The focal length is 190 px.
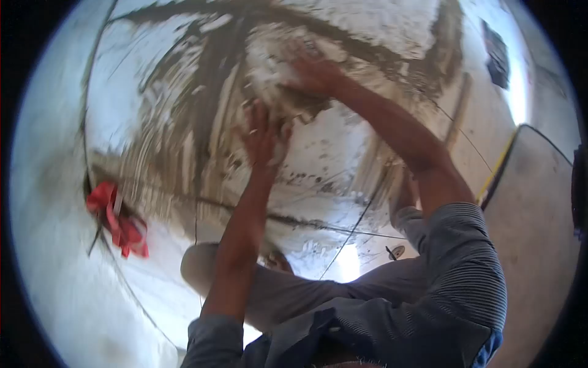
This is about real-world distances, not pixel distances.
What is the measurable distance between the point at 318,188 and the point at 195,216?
1.232ft

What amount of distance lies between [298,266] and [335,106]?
564 mm

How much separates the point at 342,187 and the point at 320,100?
0.814 ft

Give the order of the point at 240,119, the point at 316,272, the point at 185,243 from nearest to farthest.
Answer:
the point at 240,119 < the point at 185,243 < the point at 316,272

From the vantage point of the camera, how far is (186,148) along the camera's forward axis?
40.3cm

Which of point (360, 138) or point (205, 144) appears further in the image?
point (360, 138)

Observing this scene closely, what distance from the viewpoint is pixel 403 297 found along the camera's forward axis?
0.26 metres

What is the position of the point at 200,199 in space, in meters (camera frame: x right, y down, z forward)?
(-0.283, 0.020, 0.485)

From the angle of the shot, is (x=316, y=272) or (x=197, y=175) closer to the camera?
(x=197, y=175)

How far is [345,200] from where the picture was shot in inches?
21.56

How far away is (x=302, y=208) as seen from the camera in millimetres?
545

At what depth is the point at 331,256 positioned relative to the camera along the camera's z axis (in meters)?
0.68

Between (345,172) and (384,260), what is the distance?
0.48 meters

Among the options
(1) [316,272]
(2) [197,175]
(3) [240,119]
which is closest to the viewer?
(3) [240,119]

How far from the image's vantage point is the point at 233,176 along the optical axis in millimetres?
464

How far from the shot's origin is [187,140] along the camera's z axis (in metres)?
0.39

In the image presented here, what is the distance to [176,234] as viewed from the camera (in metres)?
0.53

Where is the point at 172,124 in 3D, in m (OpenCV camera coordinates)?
(-0.314, -0.166, 0.367)

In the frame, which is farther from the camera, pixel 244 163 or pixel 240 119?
pixel 244 163

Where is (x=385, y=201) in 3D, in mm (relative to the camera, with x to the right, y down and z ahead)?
(286, 33, 579)

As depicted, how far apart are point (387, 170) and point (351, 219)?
196 millimetres

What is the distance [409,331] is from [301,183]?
42.7 centimetres

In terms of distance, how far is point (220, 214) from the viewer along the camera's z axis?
1.702 feet
